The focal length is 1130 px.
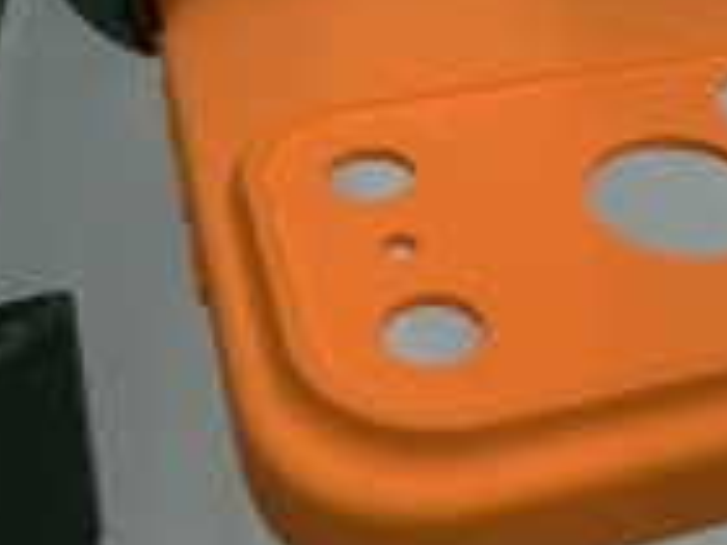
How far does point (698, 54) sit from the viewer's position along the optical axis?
11.6cm

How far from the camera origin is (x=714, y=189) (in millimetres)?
291

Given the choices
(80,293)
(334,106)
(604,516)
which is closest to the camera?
(604,516)

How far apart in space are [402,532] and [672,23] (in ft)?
0.231

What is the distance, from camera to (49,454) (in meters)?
0.090

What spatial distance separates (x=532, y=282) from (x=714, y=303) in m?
0.014

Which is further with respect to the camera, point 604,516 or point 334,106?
point 334,106

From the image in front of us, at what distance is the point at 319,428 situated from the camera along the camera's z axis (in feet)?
0.264

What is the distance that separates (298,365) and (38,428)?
21mm

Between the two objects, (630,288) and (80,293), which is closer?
(630,288)

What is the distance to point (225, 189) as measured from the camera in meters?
0.102

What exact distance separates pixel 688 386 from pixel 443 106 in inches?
1.59

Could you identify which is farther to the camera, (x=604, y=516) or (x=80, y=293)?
(x=80, y=293)

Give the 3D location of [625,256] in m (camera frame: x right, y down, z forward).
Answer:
(0.022, -0.001, 0.090)

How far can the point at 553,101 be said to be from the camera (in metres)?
0.108

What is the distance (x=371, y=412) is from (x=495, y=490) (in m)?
0.010

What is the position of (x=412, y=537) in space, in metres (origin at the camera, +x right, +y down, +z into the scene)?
(0.004, 0.018, 0.077)

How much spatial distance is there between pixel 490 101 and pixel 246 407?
0.041 metres

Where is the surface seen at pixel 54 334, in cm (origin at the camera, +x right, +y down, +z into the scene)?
(-2.3, 0.5, 9.0)

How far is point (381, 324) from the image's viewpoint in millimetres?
86

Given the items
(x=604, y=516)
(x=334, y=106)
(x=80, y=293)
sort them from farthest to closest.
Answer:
(x=80, y=293) > (x=334, y=106) > (x=604, y=516)

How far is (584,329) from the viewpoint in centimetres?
8.4

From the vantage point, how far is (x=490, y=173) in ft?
0.327
